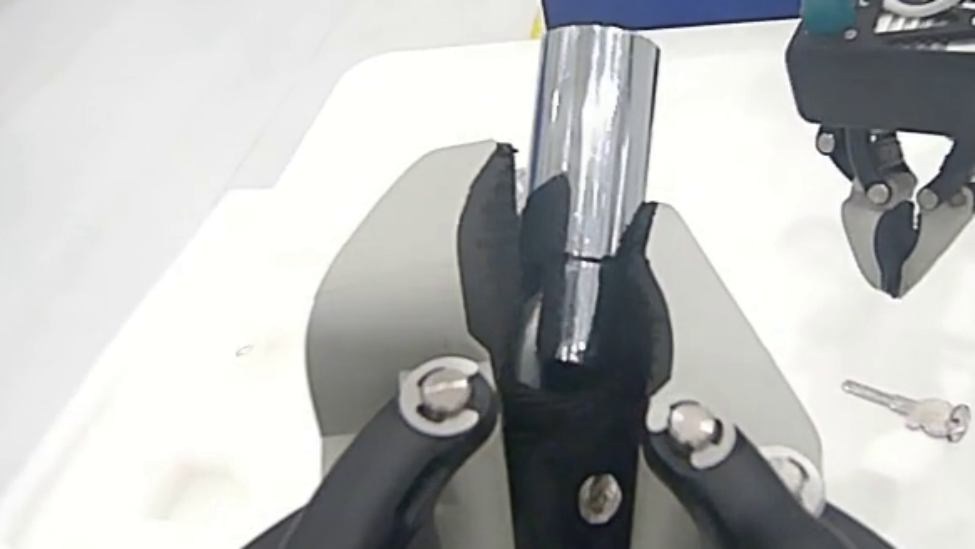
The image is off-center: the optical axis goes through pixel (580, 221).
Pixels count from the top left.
camera frame is x right, y down, z forward. where is the chrome cylinder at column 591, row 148, in centimetres? (0.2, -1.2, 12.4)
how far is the small silver key from the camera along each axis (x right, y down, z forward)? give three numbers in centimetres. (18.6, 9.8, 40.9)
